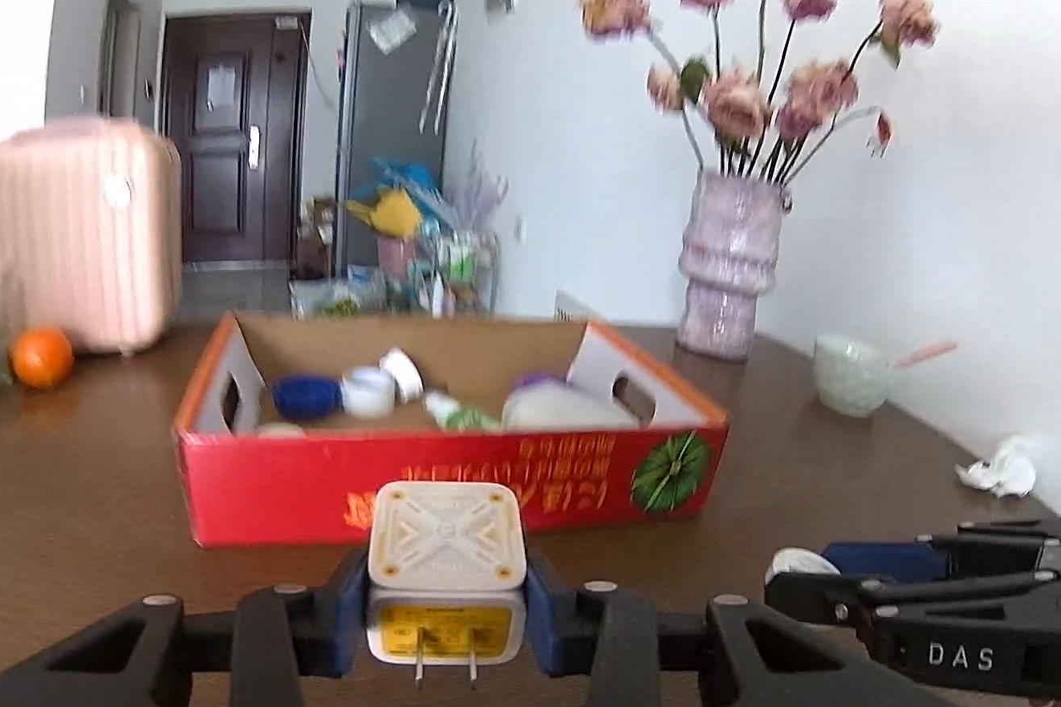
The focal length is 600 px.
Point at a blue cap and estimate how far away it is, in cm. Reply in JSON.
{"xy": [303, 395], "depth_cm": 46.3}
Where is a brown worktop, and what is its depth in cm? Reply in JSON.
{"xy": [50, 522], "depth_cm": 30.9}
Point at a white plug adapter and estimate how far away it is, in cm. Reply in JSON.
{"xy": [445, 550], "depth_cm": 13.6}
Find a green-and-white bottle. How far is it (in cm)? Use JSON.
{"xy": [460, 413], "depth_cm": 42.8}
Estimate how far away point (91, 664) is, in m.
0.076
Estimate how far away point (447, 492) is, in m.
0.152
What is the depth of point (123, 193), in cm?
49.5
